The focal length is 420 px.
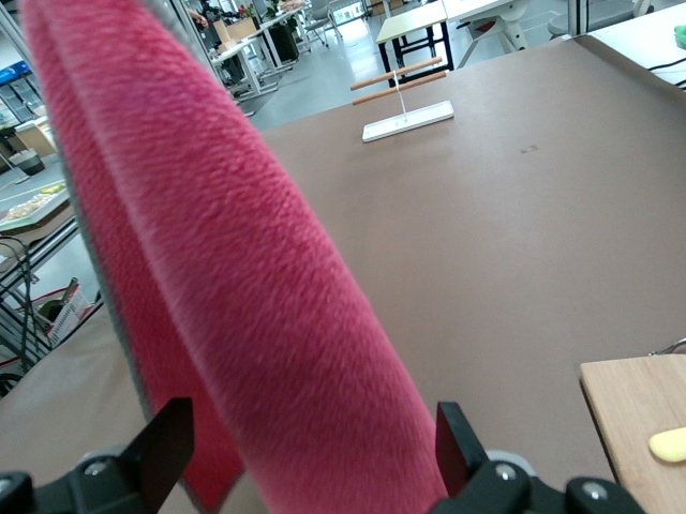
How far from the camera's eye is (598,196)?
586 millimetres

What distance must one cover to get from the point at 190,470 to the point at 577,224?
1.834 ft

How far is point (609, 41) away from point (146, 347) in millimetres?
1290

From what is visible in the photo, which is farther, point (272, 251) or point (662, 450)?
point (662, 450)

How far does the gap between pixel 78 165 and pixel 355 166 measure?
2.807ft

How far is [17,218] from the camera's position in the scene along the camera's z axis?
157.6cm

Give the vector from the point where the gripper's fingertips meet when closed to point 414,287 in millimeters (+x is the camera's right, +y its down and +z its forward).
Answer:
(104, -20, 403)

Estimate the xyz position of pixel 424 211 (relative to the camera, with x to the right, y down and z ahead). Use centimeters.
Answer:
(13.5, -8.0, 70.7)

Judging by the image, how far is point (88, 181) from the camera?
130 mm

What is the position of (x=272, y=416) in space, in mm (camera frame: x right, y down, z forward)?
(-24, 52, 137)

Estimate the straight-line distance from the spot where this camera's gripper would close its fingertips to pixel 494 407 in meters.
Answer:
0.29

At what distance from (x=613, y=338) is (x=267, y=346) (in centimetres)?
40.4

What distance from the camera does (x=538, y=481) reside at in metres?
0.10

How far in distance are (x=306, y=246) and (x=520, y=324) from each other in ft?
1.29

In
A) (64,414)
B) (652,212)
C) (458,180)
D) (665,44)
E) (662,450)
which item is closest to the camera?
(662,450)

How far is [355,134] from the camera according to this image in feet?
3.67

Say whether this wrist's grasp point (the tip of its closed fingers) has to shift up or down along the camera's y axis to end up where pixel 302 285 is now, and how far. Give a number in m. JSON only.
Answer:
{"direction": "up", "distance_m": 0.051}

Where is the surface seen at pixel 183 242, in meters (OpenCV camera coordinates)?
(-0.048, -0.005, 0.123)

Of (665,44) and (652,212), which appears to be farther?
(665,44)

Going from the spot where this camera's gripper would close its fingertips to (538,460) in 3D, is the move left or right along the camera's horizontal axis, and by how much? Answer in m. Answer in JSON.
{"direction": "right", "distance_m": 0.173}

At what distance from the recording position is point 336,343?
5.40 inches

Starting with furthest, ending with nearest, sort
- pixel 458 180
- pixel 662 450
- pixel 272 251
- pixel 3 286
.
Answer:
pixel 3 286 > pixel 458 180 > pixel 662 450 > pixel 272 251

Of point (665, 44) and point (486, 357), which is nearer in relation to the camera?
point (486, 357)

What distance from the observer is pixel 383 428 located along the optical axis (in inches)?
5.73

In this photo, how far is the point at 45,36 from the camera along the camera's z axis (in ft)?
0.38

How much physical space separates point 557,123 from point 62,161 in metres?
0.86

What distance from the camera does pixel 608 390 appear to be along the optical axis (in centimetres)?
36.1
